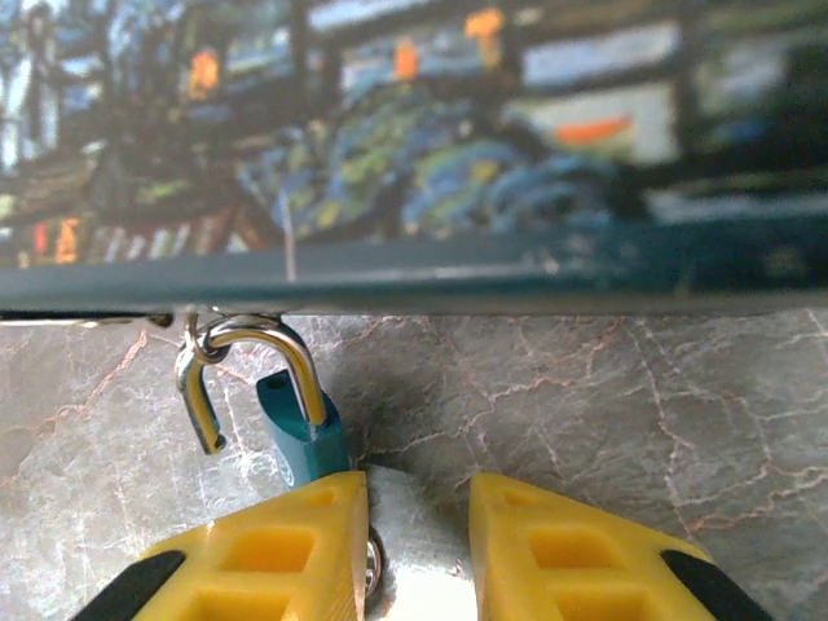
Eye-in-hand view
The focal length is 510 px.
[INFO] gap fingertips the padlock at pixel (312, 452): 2.3 centimetres.
